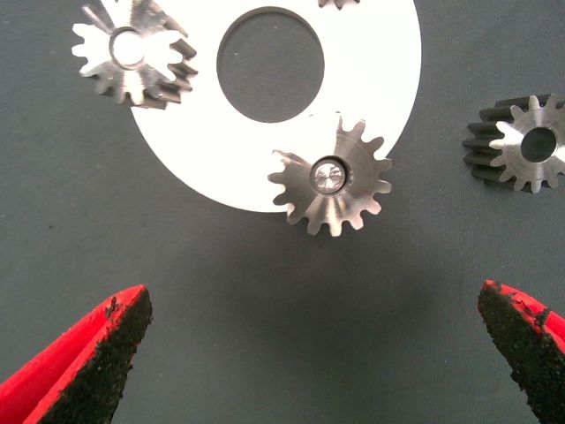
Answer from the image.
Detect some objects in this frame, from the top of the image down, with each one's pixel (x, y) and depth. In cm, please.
metal gear: [132, 49]; 13.6 cm
white round plate: [372, 49]; 15.8 cm
metal gear: [518, 144]; 15.2 cm
metal gear: [343, 184]; 14.4 cm

